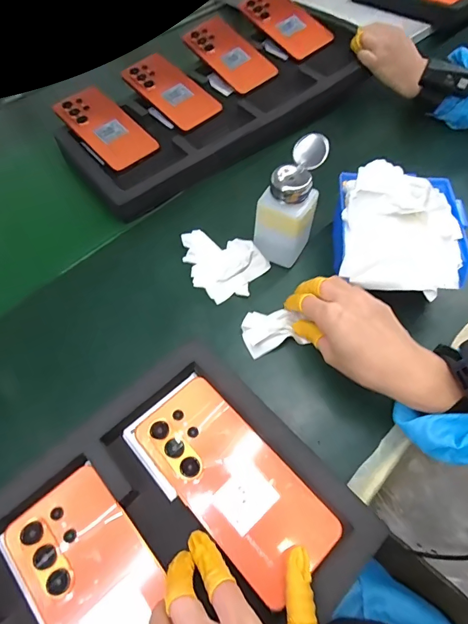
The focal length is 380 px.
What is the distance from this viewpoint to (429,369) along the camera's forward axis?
0.307m

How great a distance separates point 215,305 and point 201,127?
0.907 ft

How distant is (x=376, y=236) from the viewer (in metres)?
0.382

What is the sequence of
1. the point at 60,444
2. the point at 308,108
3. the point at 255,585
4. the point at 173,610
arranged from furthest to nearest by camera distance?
the point at 308,108 > the point at 60,444 > the point at 255,585 > the point at 173,610

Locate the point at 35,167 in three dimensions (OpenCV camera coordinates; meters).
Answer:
(-0.367, -0.268, 0.713)

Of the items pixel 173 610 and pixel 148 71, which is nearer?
pixel 173 610

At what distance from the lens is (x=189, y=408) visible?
0.339m

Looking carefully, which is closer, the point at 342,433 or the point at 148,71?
the point at 342,433

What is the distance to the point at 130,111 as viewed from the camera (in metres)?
0.563

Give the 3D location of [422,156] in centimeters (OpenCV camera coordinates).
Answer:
(28.6, -23.6, 58.2)

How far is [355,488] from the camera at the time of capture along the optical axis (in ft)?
1.063

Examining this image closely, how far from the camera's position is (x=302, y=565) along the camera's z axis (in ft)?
0.842

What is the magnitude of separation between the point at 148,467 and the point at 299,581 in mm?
141

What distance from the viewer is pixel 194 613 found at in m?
0.234

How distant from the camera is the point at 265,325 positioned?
0.388m

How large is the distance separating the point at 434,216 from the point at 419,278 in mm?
67

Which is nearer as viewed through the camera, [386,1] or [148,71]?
[148,71]

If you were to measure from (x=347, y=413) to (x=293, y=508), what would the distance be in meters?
0.098

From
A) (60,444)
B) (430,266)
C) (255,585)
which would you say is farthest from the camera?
(430,266)

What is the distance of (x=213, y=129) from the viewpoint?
51.9cm

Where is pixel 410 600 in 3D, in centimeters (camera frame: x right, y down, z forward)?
(19.4, 31.7, 42.2)

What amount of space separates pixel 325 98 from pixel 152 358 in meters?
0.440

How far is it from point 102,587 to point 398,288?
1.147 feet
